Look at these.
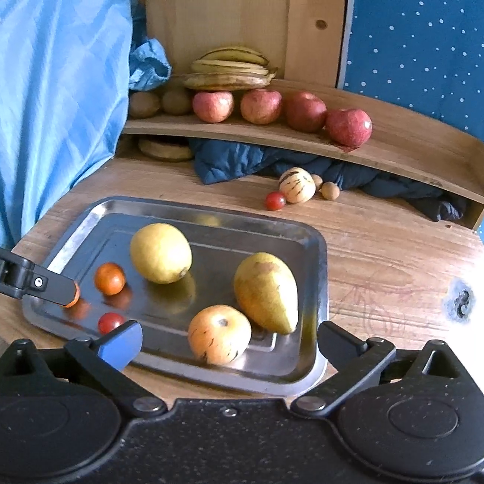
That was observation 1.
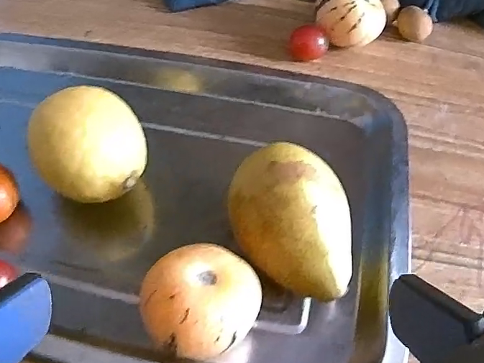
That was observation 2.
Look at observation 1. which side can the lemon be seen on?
left
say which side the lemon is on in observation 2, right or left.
left
